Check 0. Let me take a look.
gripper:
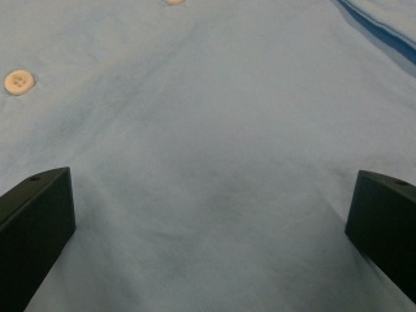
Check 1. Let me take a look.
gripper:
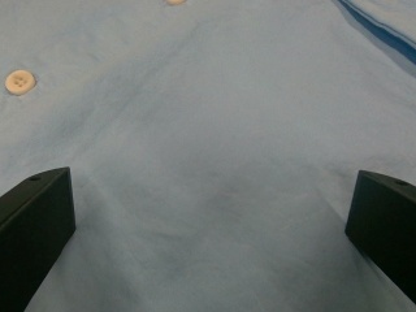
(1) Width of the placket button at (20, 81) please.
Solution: 0.013 m
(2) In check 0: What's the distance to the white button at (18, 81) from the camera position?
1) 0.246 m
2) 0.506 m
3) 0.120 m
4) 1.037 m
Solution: 3)
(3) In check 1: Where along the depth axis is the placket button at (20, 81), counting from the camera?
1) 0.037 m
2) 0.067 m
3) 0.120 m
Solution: 3)
